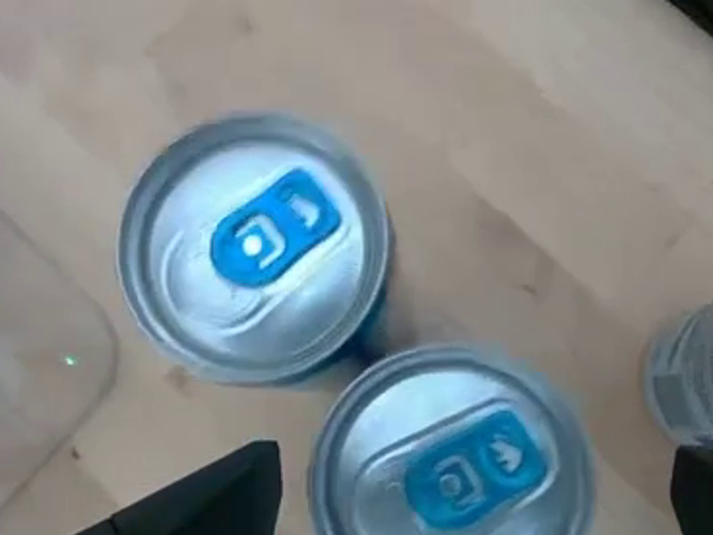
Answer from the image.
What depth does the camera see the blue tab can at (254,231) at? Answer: Somewhere near 117 mm.
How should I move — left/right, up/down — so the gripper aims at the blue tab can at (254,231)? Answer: Move the gripper 41 mm to the left and 36 mm up.
